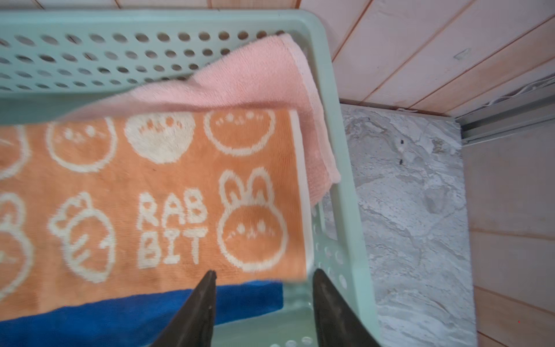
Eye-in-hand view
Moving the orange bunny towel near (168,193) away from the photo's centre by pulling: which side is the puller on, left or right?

left

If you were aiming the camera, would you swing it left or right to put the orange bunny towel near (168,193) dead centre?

left

